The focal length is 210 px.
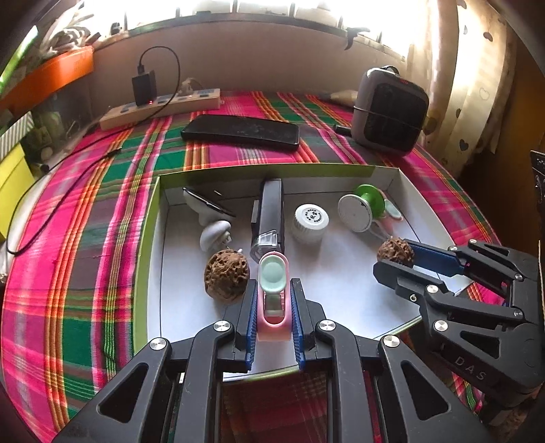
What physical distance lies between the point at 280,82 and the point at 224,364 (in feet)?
1.871

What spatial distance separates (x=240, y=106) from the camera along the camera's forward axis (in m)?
0.348

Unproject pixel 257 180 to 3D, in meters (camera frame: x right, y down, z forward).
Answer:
(-0.013, -0.043, 0.172)

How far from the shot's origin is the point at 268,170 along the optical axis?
0.552 ft

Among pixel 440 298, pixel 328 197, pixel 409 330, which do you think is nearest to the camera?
pixel 440 298

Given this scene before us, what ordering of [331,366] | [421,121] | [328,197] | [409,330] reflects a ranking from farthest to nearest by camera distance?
1. [421,121]
2. [328,197]
3. [409,330]
4. [331,366]

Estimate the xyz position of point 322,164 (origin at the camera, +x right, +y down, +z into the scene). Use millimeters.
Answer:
(44, -59, 175)

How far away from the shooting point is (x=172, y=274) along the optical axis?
0.133m

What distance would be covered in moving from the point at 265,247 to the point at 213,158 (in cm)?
14.7

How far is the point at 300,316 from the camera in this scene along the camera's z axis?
8.4cm

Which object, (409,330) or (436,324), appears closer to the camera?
(436,324)

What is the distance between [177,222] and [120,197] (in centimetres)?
8.8

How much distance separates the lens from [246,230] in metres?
0.164

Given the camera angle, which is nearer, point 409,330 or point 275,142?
point 409,330

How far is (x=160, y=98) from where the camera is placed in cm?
31.0

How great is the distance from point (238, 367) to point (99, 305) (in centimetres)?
12.5

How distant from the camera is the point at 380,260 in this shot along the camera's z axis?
0.128 metres

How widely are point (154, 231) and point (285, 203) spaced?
0.111m

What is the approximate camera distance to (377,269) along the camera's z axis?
0.428 ft

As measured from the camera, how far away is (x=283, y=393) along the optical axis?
0.316 feet

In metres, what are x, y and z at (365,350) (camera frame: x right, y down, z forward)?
(0.036, 0.045, 0.066)

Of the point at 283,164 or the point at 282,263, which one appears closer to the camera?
the point at 282,263

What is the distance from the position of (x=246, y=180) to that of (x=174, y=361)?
14.3 cm
